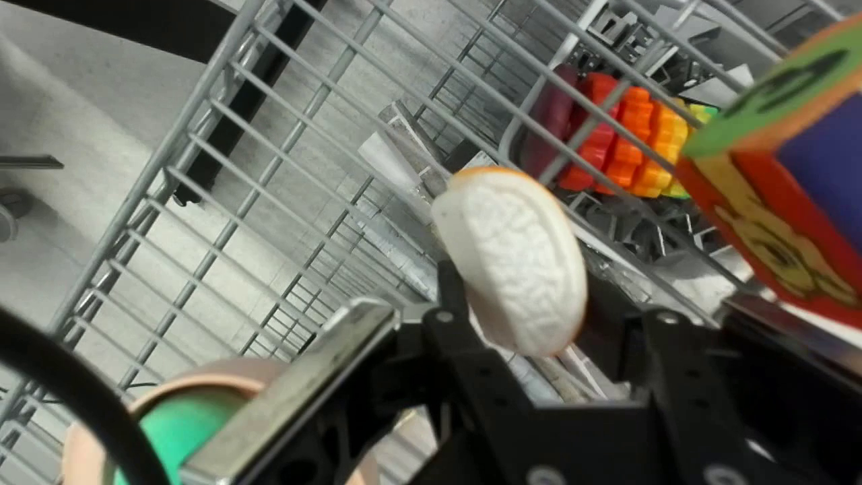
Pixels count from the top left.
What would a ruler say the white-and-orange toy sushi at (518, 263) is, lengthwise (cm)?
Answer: 6.2
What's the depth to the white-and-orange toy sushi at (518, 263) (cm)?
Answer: 14.6
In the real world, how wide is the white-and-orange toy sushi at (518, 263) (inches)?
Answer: 1.4
